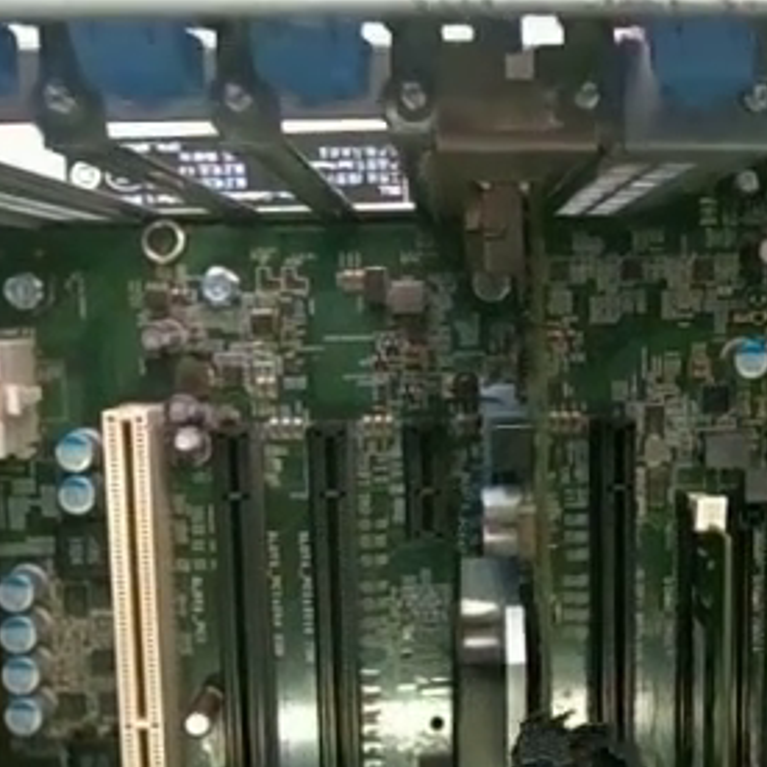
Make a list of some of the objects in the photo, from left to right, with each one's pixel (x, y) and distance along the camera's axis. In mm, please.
1. cylindrical capacitor: [20, 676], 234 mm
2. cylindrical capacitor: [26, 718], 235 mm
3. cylindrical capacitor: [76, 496], 232 mm
4. cylindrical capacitor: [79, 448], 231 mm
5. black memory slot: [612, 440], 239 mm

